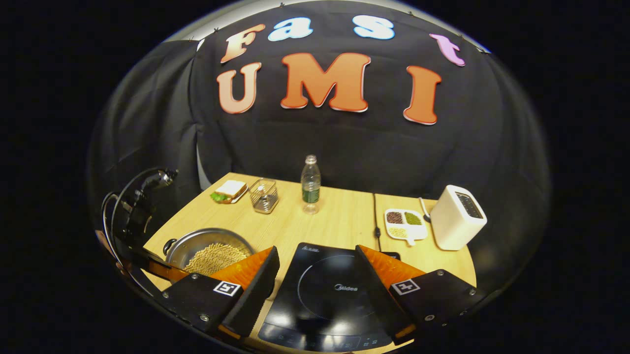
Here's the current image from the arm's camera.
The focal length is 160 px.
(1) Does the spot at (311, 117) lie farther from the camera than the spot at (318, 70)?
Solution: yep
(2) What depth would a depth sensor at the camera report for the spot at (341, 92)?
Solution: 17.8 inches
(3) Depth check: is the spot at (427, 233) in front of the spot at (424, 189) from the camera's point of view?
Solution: yep
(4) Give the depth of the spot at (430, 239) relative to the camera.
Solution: 16.2 inches
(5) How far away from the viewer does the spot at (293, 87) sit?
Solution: 18.5 inches
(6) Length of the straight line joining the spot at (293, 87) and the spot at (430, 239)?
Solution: 31.2 inches
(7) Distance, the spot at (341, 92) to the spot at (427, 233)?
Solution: 25.2 inches
